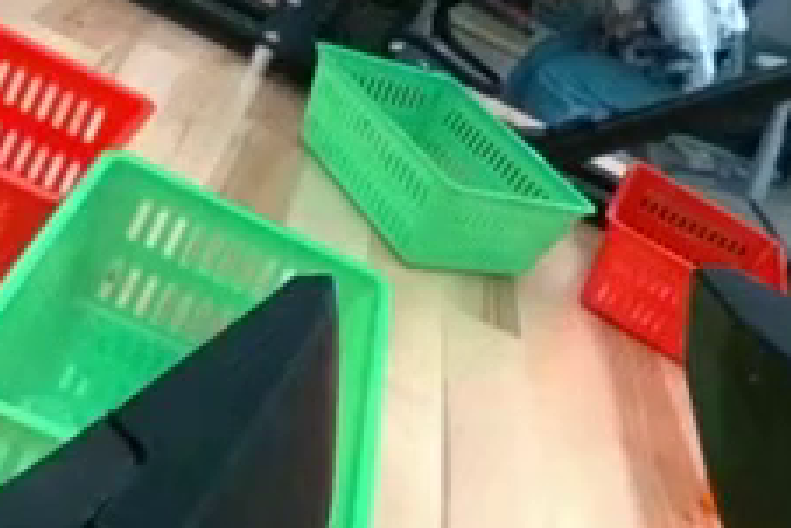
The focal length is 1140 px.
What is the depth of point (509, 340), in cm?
57.0
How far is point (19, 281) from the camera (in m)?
0.31
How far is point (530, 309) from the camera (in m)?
0.62
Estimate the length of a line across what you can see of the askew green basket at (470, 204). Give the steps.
Real size ~ 16.7 cm
Opposite edges: (319, 53), (529, 263)
Size in the image = sqrt((529 - 319)**2 + (263 - 53)**2) = 297 px
